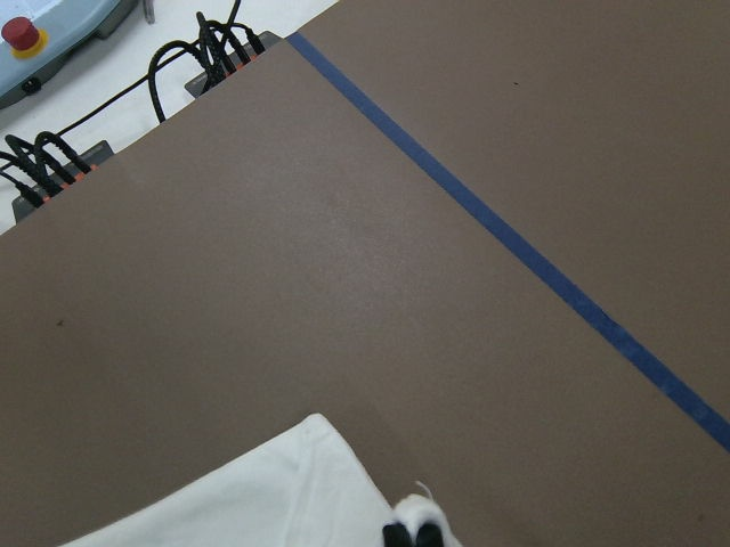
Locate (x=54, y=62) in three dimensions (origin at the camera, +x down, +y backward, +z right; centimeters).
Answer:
(-20.3, -50.9, -30.2)

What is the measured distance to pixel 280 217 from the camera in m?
0.30

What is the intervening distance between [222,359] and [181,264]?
2.47 inches

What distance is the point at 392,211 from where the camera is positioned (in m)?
0.29

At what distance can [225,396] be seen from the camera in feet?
0.86

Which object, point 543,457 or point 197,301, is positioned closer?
point 543,457

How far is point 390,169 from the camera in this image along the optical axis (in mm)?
303

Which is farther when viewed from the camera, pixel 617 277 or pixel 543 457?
pixel 617 277

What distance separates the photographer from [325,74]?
0.34m

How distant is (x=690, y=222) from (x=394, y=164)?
0.16 m

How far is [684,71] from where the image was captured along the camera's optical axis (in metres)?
0.30

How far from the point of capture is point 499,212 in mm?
283

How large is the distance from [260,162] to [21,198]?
0.25 m

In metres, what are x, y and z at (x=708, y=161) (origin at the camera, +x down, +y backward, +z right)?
(-0.059, -0.279, 0.182)

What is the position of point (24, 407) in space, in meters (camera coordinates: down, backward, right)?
(0.070, -0.272, -0.177)

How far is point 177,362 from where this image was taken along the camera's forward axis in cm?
27.2

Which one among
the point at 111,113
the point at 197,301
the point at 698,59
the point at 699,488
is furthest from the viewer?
the point at 111,113

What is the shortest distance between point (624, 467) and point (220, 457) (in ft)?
0.59

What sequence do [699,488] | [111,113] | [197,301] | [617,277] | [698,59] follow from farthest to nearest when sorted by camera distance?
[111,113] → [698,59] → [197,301] → [617,277] → [699,488]

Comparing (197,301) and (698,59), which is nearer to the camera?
(197,301)

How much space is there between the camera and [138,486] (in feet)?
0.82

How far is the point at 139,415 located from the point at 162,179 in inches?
5.55

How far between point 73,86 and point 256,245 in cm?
34.9
